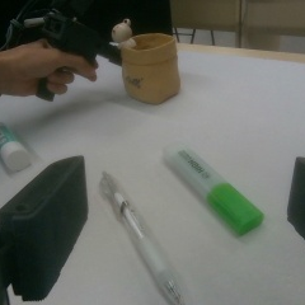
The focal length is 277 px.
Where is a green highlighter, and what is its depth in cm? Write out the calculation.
Pixel: (211, 188)
Edge pixels: (201, 198), (222, 177)
Size in the image = sqrt((222 - 201)**2 + (198 - 177)**2) = 30 px
Physical size ~ 2.4 cm
Depth = focal length * physical size / size in the image = 277 * 2.4 / 30 = 22.2 cm
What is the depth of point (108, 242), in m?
0.213
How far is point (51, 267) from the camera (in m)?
0.069
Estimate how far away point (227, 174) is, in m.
0.254
